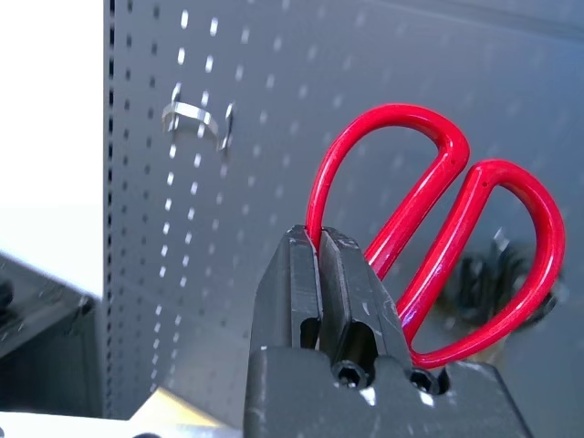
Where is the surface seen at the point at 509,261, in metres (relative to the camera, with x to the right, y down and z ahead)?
(0.130, 0.023, 0.211)

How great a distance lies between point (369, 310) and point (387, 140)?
171 mm

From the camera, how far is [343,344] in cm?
7.6

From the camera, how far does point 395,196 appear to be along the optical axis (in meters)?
0.236

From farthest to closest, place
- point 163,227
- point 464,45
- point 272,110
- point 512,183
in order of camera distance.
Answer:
point 163,227
point 272,110
point 464,45
point 512,183

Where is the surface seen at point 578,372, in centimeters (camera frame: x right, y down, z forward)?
(18.6, 9.6, 22.9)

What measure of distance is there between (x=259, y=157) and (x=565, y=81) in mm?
185

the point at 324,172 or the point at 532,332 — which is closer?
the point at 324,172

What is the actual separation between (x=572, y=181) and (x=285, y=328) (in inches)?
7.90

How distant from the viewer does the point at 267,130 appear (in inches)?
10.14

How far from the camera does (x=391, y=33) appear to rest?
20.3 cm

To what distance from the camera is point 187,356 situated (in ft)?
1.300

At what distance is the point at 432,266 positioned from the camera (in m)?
0.124

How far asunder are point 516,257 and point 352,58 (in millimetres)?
152

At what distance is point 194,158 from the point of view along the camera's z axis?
29.3cm

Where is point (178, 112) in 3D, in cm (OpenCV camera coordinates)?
(-8.6, -8.6, 28.3)

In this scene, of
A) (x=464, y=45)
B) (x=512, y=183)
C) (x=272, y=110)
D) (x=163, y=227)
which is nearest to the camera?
(x=512, y=183)

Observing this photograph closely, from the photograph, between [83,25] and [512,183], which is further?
[83,25]

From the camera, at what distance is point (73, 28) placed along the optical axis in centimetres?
30.5

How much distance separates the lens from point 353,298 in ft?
0.262

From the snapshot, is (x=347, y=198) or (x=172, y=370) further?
(x=172, y=370)

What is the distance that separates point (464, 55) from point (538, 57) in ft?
0.114

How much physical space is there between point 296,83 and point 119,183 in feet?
0.661
